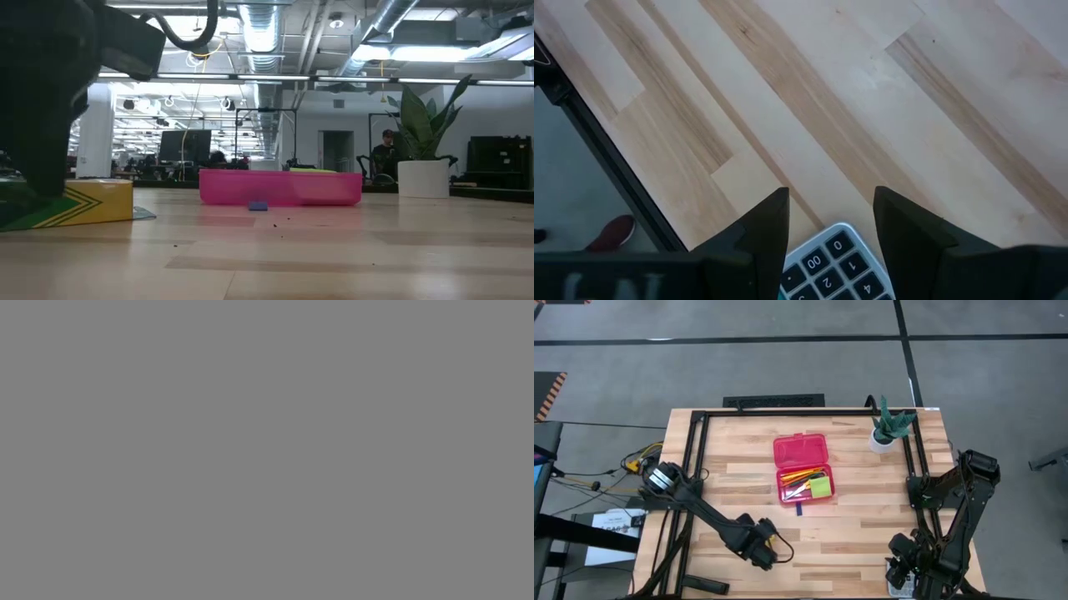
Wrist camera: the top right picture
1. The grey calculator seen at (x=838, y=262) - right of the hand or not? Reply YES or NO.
YES
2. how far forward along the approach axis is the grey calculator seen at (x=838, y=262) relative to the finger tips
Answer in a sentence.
The forward offset of the grey calculator seen at (x=838, y=262) from the gripper's fingertips along the gripper's pointing direction is 0.057m.
